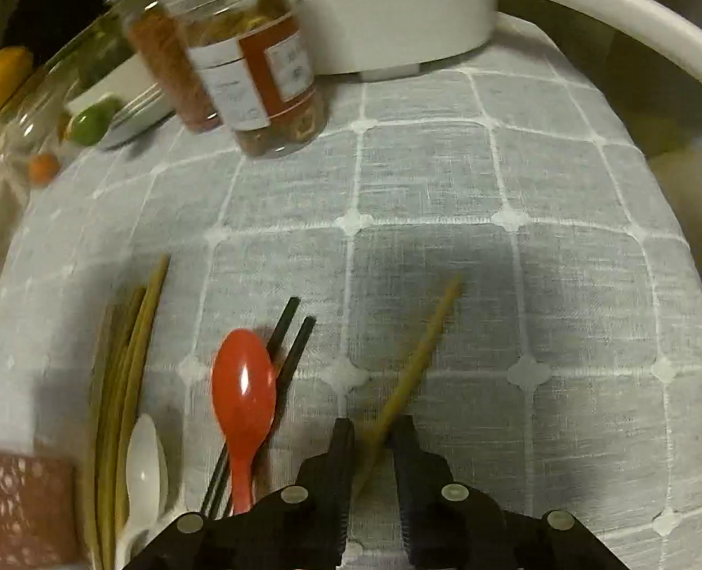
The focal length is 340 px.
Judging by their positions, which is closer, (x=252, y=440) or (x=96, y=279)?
(x=252, y=440)

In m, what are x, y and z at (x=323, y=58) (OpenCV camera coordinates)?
(-0.020, -0.147, 0.186)

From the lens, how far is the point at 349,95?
202 mm

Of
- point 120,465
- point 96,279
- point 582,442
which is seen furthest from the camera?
point 96,279

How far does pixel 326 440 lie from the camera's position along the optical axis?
0.12 meters

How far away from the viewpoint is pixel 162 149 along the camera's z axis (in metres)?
0.22

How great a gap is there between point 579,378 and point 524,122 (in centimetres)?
14.8

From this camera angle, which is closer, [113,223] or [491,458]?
[491,458]

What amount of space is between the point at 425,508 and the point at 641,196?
19.1 centimetres

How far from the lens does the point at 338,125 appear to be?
7.48 inches

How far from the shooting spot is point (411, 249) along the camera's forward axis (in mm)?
146

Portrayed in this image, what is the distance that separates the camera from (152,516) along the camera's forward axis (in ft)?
0.36

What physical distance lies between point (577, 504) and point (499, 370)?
0.207ft

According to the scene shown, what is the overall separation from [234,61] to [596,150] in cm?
19.6

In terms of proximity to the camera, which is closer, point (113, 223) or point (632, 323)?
point (632, 323)

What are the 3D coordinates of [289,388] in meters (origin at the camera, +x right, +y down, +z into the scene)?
(-0.025, 0.040, 0.130)

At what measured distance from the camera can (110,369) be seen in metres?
0.15

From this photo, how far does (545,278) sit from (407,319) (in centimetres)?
6.3

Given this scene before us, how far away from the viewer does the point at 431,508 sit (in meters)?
0.07

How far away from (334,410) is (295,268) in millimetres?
64

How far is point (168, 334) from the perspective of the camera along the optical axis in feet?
0.50

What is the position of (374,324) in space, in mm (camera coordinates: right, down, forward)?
(9, 16, 135)

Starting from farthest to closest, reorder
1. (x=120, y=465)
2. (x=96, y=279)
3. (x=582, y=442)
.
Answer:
(x=96, y=279), (x=120, y=465), (x=582, y=442)
